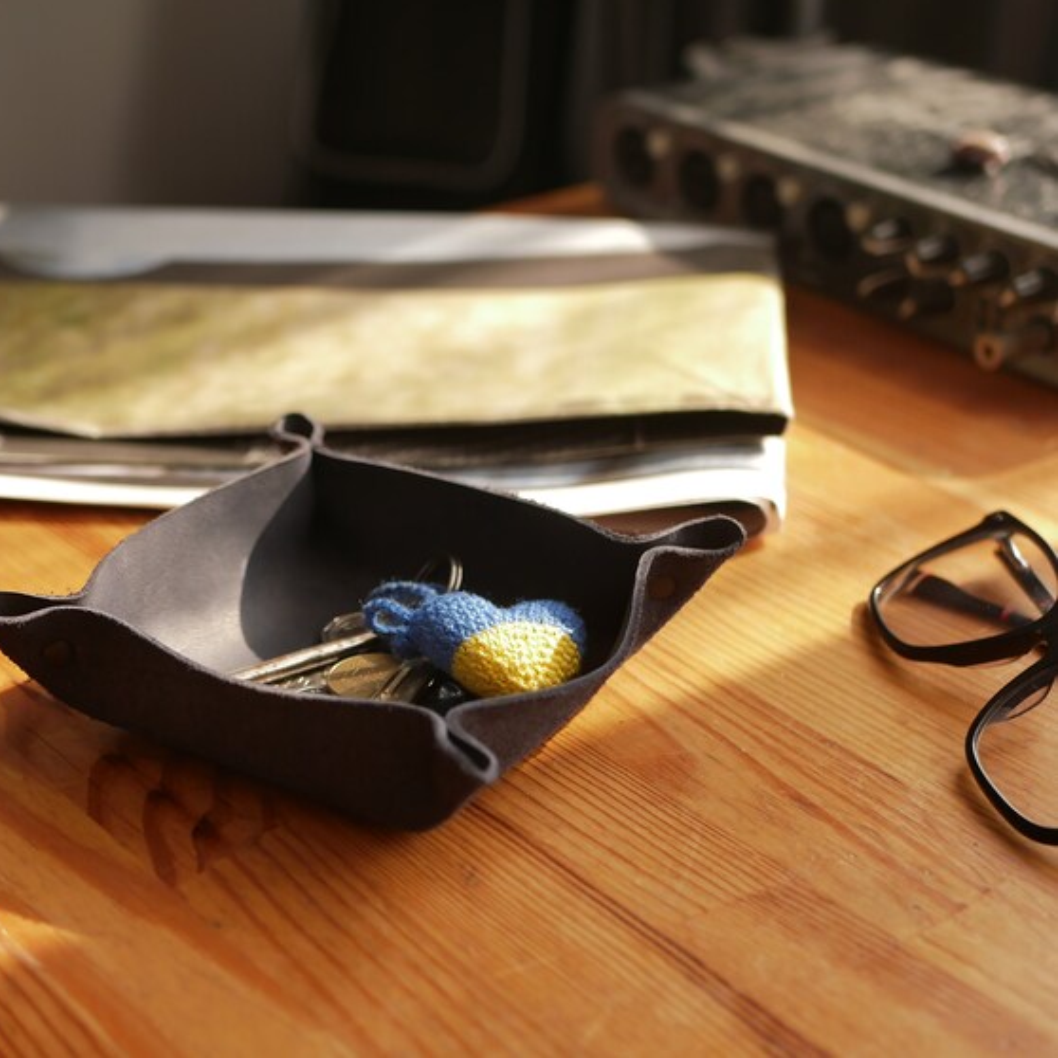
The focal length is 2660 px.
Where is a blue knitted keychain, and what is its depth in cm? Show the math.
Location: (480, 636)
Endpoints: (363, 611), (581, 658)
Size in pixels = √((581 − 363)² + (658 − 611)²) = 223 px
True size ≈ 5.8 cm
Distance from the camera = focal length × true size / size in pixels = 2660 × 5.8 / 223 = 69.2 cm
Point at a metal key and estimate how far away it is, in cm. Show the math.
Location: (306, 658)
Endpoints: (237, 679), (378, 636)
Size in pixels = √((378 − 237)² + (679 − 636)²) = 147 px
True size ≈ 3.9 cm
Distance from the camera = focal length × true size / size in pixels = 2660 × 3.9 / 147 = 70.6 cm
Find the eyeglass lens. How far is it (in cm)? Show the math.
Location: (969, 590)
Endpoints: (880, 617), (1053, 565)
Size in pixels = √((1053 − 880)² + (617 − 565)²) = 181 px
True size ≈ 5.3 cm
Distance from the camera = focal length × true size / size in pixels = 2660 × 5.3 / 181 = 77.9 cm
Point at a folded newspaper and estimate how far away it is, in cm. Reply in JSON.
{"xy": [315, 340], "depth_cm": 89.9}
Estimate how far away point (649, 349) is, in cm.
87.0
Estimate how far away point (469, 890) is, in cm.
65.9
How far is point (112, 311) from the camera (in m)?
0.93
